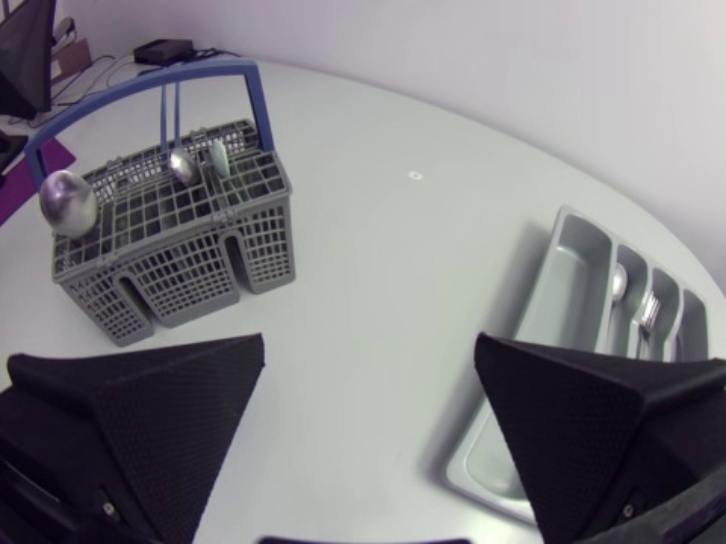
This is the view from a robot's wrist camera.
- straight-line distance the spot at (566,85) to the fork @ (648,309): 16.5 inches.
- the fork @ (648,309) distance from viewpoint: 13.4 inches.
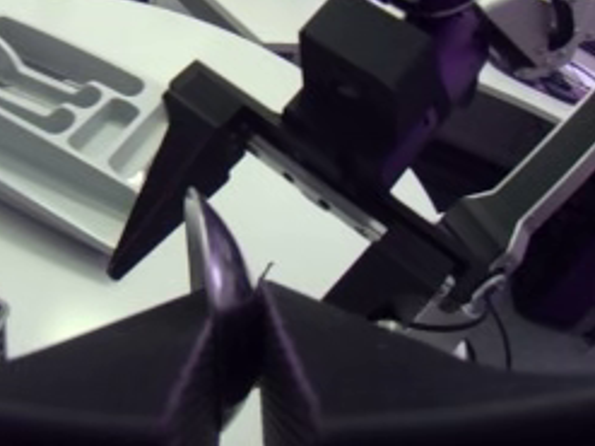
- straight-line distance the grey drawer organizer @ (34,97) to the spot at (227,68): 13.6 inches.
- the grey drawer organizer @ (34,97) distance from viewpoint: 24.8 inches.
